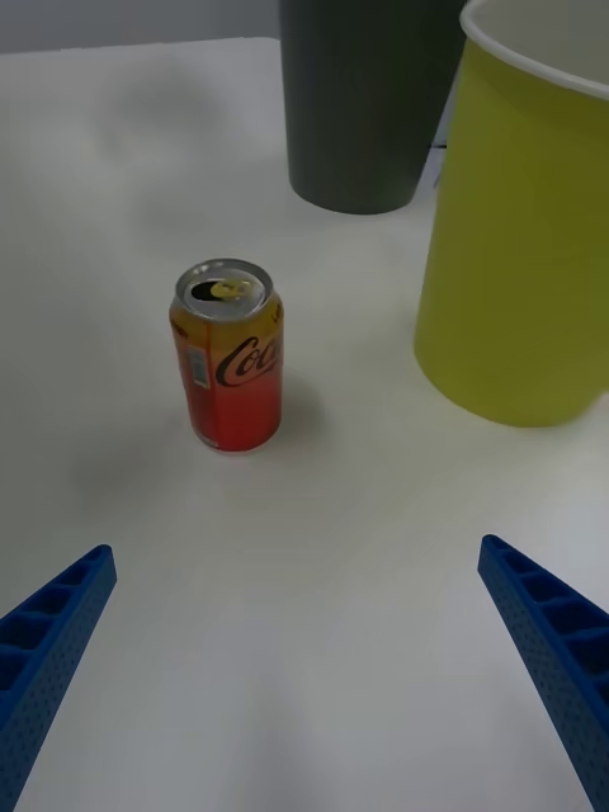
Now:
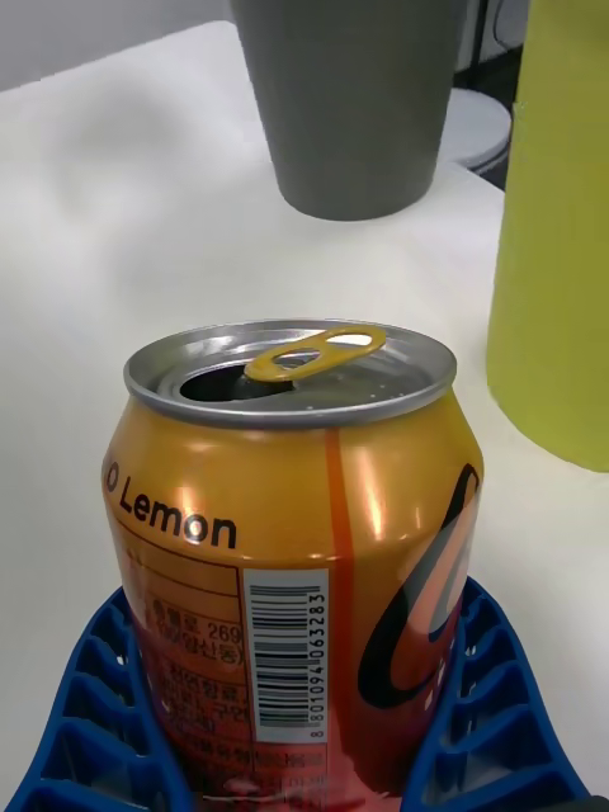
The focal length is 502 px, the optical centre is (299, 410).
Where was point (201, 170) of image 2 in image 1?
[227, 151]
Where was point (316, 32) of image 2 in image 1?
[337, 57]
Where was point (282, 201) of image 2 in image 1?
[289, 187]
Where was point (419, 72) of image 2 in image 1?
[410, 105]
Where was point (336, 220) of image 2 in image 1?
[329, 210]
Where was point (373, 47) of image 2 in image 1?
[378, 77]
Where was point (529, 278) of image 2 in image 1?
[443, 251]
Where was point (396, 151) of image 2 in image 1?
[385, 163]
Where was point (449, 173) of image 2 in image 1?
[429, 194]
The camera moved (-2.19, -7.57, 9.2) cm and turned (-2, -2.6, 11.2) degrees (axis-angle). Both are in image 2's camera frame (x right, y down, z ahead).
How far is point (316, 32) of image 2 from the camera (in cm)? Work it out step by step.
In image 1: (337, 57)
Lens distortion: too large to triangulate
Estimated depth ~ 34.8 cm
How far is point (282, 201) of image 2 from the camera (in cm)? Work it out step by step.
In image 1: (289, 187)
Lens distortion: small
Corrected for the turn = (289, 187) rotated by (2, 2.6, -11.2) degrees = (266, 170)
Disparity in y = 170 - 201 = -31 px
Pixels from centre = 170 - 410 = -240 px
Depth = (focal length * move down - pixels from centre * move ahead) / disparity = (502 * (-7.57) - (-240) * 9.2) / (-31) = (-3800.14 - (-2208)) / (-31) = -1592.14 / (-31) = 51.4 cm
